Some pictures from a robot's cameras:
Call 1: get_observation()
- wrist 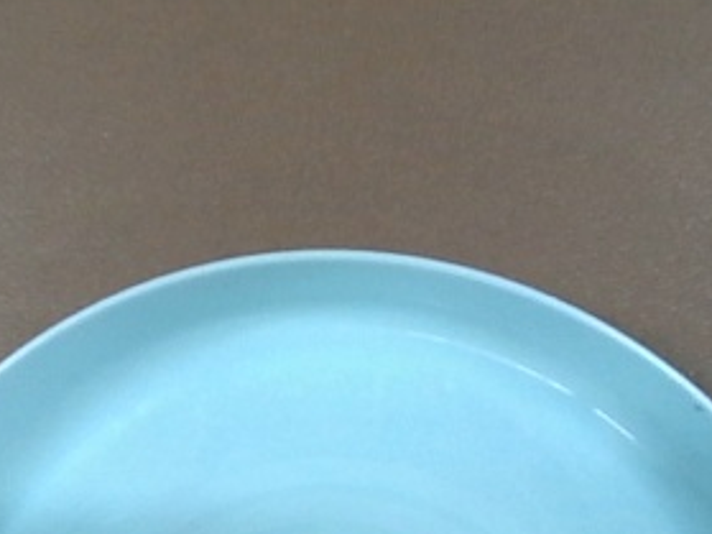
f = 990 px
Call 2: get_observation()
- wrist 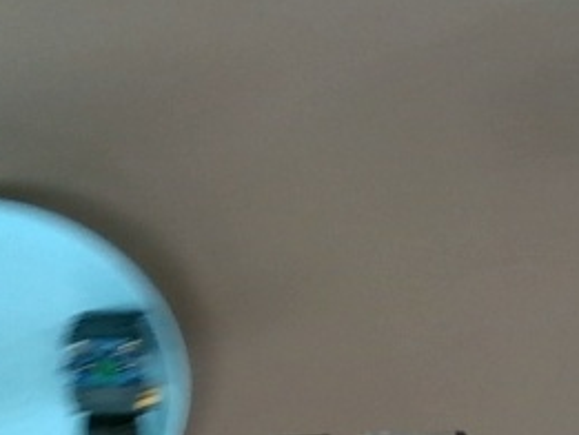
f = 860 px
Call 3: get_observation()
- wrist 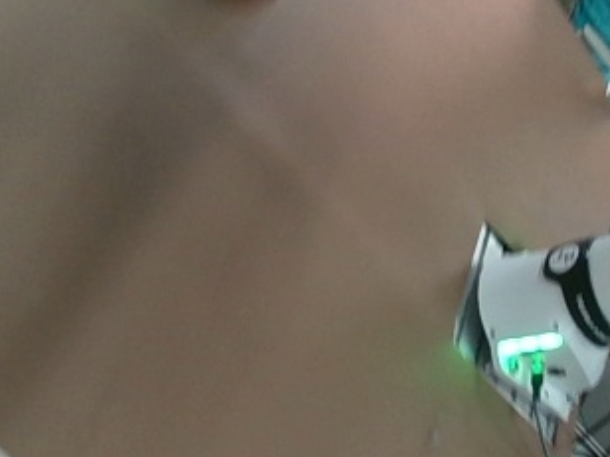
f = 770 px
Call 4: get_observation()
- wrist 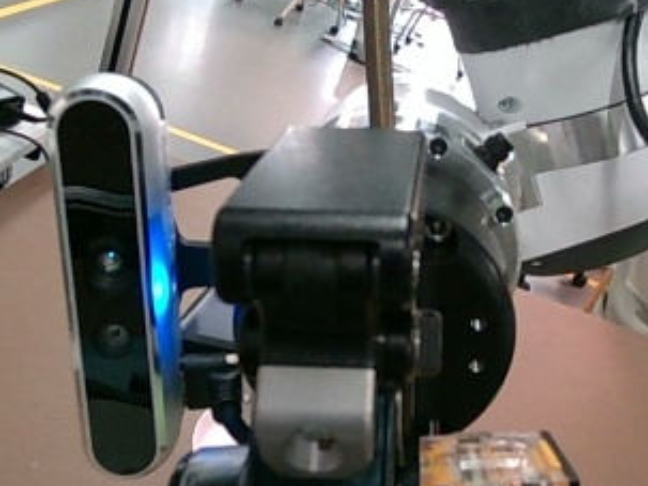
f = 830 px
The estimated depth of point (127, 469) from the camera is 21.9 centimetres.
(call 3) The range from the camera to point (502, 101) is 112.7 centimetres.
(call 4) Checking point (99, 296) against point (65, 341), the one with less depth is point (99, 296).
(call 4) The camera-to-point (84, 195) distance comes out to 19.7 centimetres.
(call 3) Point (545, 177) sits 115.9 centimetres from the camera.
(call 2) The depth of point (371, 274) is 41.4 centimetres.
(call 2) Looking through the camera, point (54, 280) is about 40.6 centimetres away.
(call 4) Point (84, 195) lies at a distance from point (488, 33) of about 20.6 centimetres.
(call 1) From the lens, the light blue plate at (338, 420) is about 17.8 centimetres away.
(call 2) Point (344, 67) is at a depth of 38.0 centimetres.
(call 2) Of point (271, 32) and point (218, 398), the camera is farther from point (218, 398).
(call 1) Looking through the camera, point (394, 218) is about 18.6 centimetres away.
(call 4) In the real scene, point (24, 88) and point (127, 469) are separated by 142.7 centimetres, point to point.
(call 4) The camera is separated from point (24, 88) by 152.6 centimetres.
